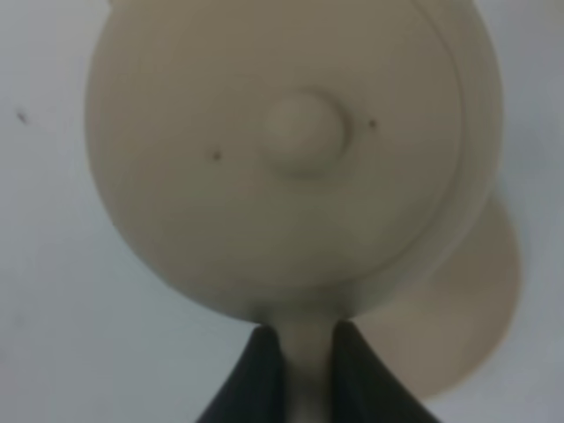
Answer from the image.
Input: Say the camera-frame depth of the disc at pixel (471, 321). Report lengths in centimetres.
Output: 22.5 centimeters
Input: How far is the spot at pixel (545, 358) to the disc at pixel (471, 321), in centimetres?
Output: 4.1 centimeters
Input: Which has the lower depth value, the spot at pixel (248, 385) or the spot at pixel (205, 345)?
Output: the spot at pixel (248, 385)
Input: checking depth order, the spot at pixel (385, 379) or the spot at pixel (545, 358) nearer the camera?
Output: the spot at pixel (385, 379)
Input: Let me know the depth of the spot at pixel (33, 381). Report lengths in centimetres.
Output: 23.0 centimeters
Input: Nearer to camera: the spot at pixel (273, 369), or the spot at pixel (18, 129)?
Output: the spot at pixel (273, 369)
